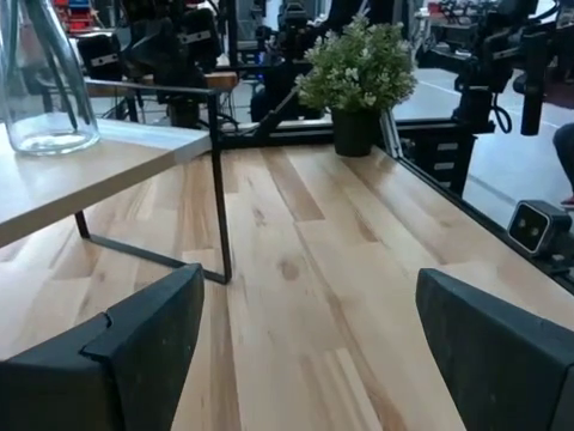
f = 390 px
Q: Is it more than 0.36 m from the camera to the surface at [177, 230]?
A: yes
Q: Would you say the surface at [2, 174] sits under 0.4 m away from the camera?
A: yes
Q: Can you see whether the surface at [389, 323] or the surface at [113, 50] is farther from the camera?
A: the surface at [113, 50]
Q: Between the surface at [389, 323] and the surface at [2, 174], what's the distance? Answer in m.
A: 0.307 m
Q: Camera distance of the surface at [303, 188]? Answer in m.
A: 0.584 m
